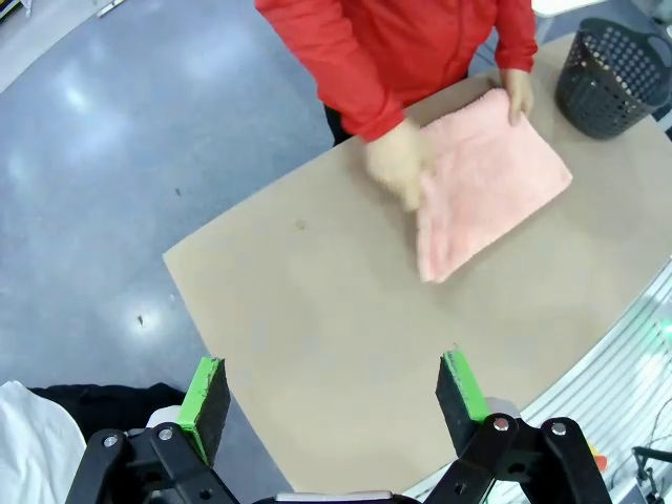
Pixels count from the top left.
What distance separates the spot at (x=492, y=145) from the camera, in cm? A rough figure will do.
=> 69
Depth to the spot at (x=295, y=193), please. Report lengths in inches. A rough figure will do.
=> 28
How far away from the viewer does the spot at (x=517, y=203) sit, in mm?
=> 661
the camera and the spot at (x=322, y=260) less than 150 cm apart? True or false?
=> true
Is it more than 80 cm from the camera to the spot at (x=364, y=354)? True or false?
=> false
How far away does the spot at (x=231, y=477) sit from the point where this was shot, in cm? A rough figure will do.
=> 140
